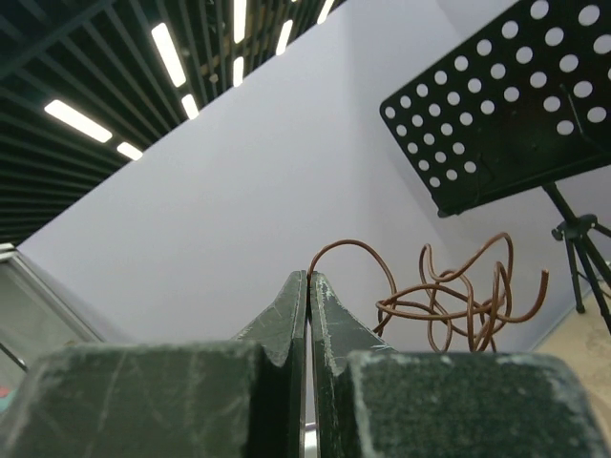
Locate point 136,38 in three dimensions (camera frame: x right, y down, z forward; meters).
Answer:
(-1.143, -1.267, 2.398)

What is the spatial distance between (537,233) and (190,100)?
303.8 centimetres

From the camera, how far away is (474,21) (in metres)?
0.88

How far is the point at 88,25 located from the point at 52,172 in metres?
1.24

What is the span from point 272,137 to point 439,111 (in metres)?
0.34

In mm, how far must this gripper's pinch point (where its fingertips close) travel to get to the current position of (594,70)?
581

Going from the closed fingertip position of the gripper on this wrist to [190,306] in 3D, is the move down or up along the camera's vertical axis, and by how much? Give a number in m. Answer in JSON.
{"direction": "down", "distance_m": 0.132}

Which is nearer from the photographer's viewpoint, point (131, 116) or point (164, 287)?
point (164, 287)

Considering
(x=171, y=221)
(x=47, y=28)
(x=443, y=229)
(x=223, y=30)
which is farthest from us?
(x=223, y=30)

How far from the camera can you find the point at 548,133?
588mm

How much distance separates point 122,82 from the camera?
261.7cm

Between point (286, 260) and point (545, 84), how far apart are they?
1.840ft

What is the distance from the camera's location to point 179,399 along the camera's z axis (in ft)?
0.10

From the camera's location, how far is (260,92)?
78.7cm

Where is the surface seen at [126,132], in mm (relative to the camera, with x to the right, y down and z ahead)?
(-1523, -838, 3042)

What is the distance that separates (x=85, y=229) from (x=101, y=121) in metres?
2.48

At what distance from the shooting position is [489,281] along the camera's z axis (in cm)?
93.4

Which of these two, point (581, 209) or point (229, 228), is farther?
point (581, 209)

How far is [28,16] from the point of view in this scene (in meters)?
1.85

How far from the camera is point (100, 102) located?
8.513ft

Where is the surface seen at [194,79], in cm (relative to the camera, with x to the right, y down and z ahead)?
(-98.4, -128.5, 309.1)

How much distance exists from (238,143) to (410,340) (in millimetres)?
603

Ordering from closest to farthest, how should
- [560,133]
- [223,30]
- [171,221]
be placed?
1. [560,133]
2. [171,221]
3. [223,30]

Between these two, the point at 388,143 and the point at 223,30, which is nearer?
the point at 388,143

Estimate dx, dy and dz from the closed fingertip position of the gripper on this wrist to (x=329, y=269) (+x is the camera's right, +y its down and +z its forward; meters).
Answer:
(0.039, 0.060, 0.697)

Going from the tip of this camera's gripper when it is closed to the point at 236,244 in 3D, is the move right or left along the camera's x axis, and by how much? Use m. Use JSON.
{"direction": "left", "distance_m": 0.161}

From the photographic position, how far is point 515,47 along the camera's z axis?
1.818ft
